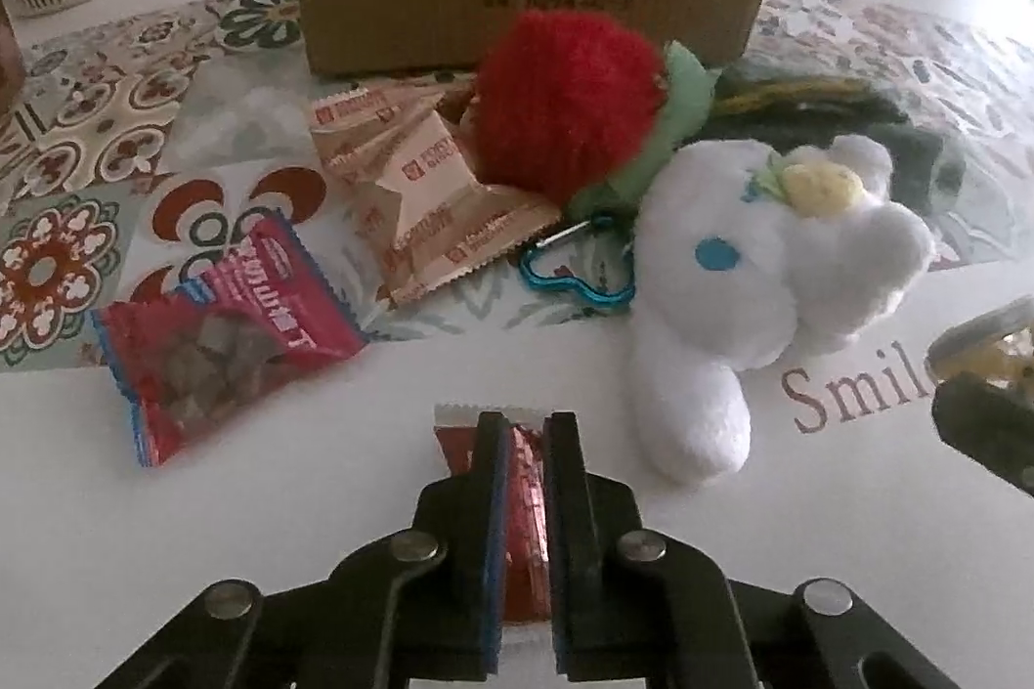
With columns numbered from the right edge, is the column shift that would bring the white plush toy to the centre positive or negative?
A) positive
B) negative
A
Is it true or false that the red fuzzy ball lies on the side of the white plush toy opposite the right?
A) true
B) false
A
